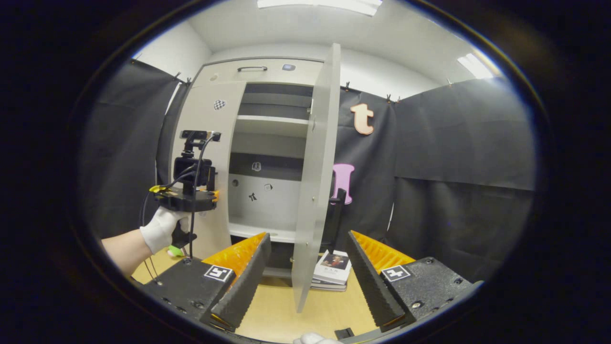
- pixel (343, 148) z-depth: 96 centimeters
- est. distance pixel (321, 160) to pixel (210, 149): 37 centimeters
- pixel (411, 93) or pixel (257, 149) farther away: pixel (411, 93)
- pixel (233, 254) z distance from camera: 9 centimeters
